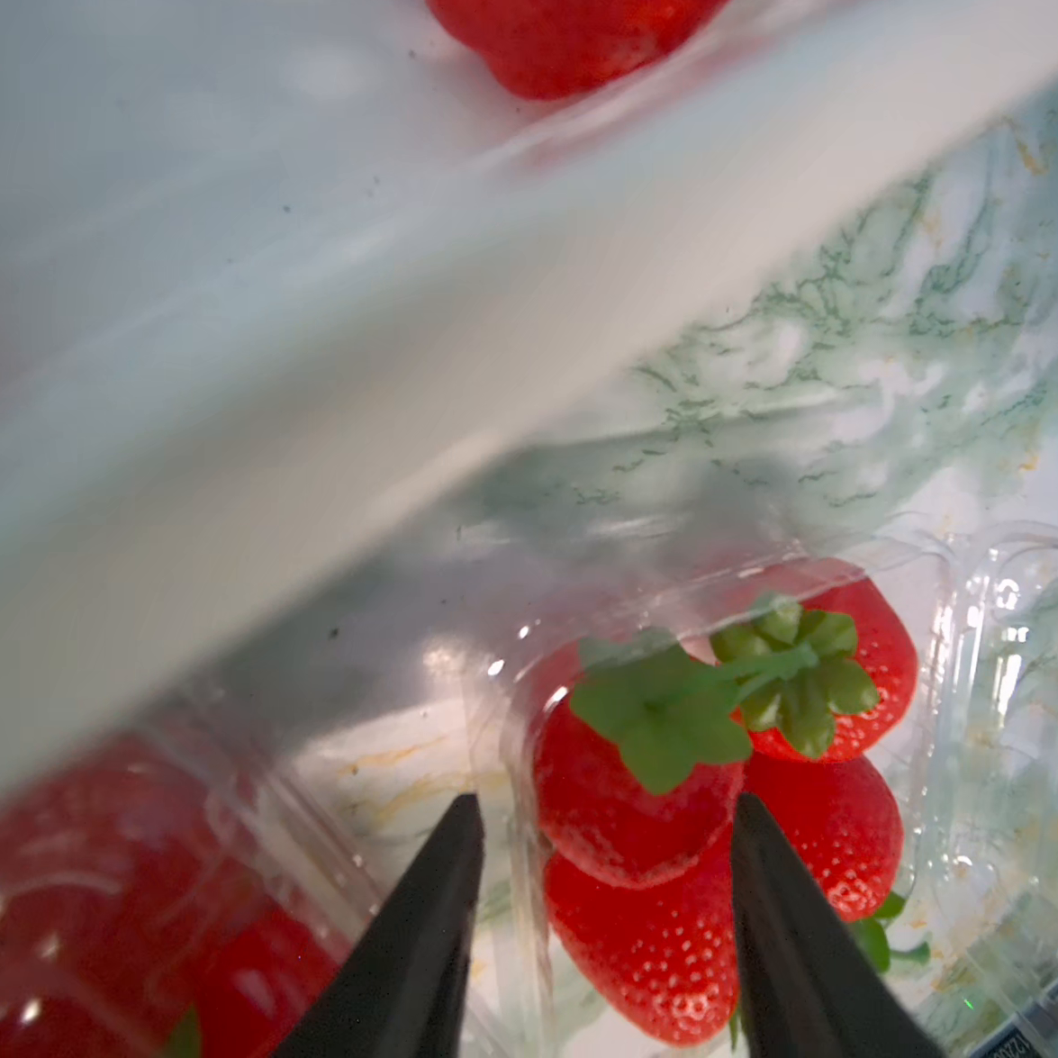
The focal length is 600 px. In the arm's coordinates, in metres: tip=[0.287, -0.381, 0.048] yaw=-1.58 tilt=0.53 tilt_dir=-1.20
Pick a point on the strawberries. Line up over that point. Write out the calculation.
Strawberries: at (639, 818)
Spot straight below the gripper: (563, 785)
Error right in the image ≈ 0.010 m
Error up in the image ≈ -0.003 m
Image right, in the arm's axes = (cos(yaw), sin(yaw)) = (cos(-1.58), sin(-1.58)) = (-0.009, -1.000)
Image up, in the arm's axes = (-sin(yaw), cos(yaw)) = (1.000, -0.009)
Move = error right · image right + error up · image up = 0.010 · (-0.009, -1.000) + (-0.003) · (1.000, -0.009) = (-0.003, -0.010) m
Goal = tip + move = (0.287, -0.381) + (-0.003, -0.010) = (0.284, -0.391) m
Distance to move = √((-0.003)² + (-0.010)²) = 0.010 m
Lined up already (within 0.02 m)? 0.010 < 0.02, so yes
